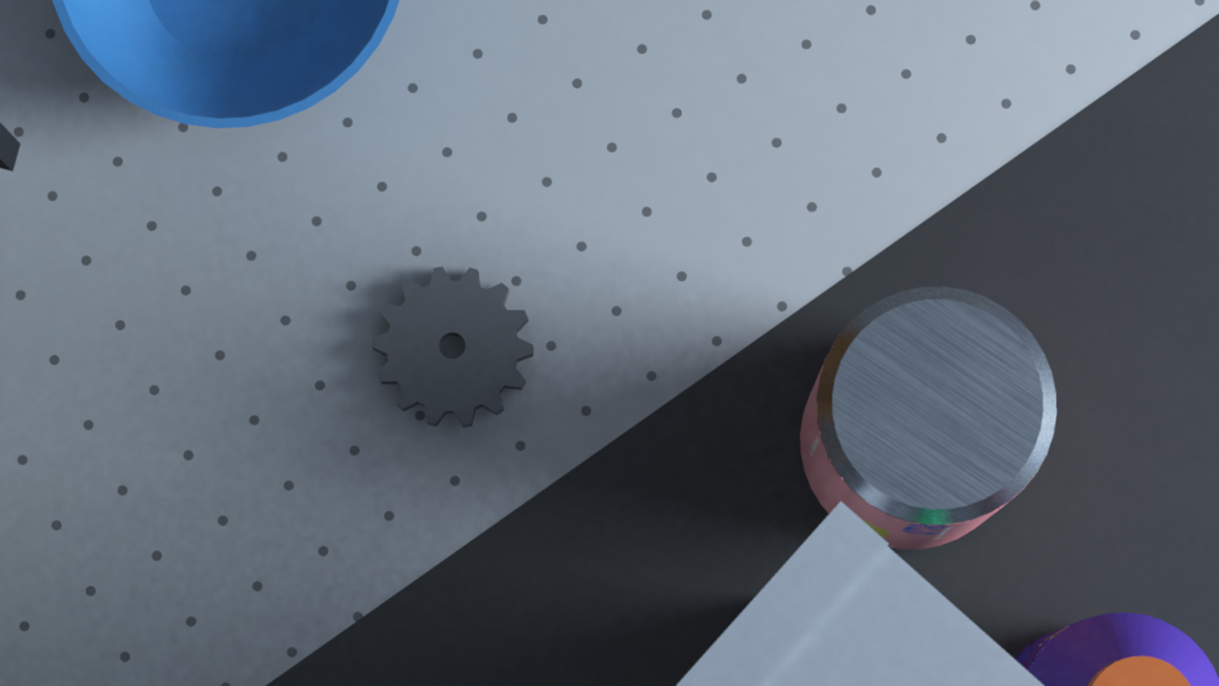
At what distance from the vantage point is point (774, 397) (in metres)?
1.23

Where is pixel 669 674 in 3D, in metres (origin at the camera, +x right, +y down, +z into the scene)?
(0.018, 0.100, 1.217)

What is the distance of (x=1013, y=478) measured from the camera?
3.611 feet

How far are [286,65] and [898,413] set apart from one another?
0.24 m

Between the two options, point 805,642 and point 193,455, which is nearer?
point 805,642

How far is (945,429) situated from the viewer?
3.616 ft

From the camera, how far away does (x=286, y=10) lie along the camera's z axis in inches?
48.68

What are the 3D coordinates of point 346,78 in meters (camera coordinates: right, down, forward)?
(-0.079, -0.079, 1.203)

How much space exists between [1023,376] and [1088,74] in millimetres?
165

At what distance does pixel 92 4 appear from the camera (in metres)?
1.22

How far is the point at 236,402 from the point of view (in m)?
1.23

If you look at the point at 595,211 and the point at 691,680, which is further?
the point at 595,211

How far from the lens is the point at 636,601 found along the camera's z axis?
1220 millimetres

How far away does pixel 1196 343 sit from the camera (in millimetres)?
1227

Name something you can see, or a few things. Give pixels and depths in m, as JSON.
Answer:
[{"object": "can", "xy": [928, 415], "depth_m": 1.103}]

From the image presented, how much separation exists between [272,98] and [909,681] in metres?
0.46

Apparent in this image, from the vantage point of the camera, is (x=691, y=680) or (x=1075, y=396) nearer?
(x=691, y=680)

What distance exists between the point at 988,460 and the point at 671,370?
15.4cm
